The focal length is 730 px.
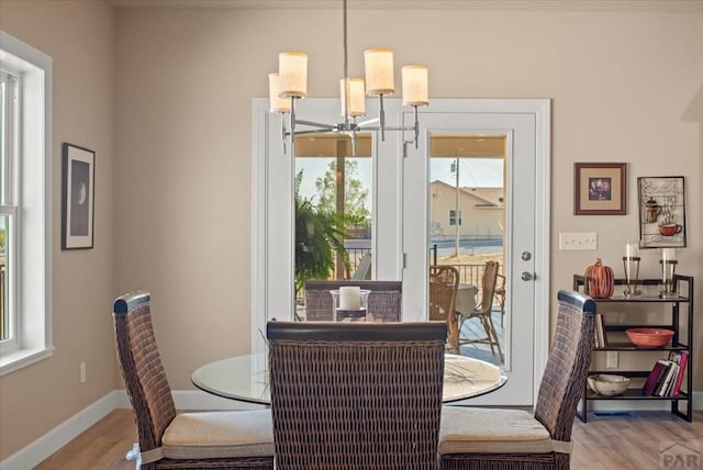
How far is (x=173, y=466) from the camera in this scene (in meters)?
2.51

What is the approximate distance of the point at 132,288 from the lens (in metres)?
4.75

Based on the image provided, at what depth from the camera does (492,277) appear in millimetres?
4812

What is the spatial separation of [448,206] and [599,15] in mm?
1575

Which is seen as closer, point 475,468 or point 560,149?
point 475,468

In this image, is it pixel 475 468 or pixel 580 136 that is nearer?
pixel 475 468

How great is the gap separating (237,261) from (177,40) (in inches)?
58.8

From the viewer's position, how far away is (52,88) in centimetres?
377

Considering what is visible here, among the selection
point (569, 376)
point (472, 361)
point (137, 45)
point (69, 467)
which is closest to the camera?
point (569, 376)

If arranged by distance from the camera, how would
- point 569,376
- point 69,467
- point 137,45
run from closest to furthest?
point 569,376 < point 69,467 < point 137,45

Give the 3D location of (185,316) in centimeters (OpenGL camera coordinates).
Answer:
(-109, -54, -477)

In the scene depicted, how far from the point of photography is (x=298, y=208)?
4.78 m

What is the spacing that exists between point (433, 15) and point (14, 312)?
10.0 ft

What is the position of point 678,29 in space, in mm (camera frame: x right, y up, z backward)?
(2132, 1344, -4750)

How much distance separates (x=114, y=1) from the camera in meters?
4.55

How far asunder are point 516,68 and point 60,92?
9.12ft

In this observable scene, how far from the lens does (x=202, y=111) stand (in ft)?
15.5

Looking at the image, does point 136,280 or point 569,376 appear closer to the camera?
point 569,376

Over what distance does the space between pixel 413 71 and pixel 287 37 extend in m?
2.08

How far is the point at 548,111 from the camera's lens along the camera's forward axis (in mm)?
4730

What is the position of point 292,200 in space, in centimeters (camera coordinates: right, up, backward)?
(-38, 23, -475)

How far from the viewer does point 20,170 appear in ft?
12.0

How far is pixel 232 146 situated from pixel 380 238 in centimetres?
114
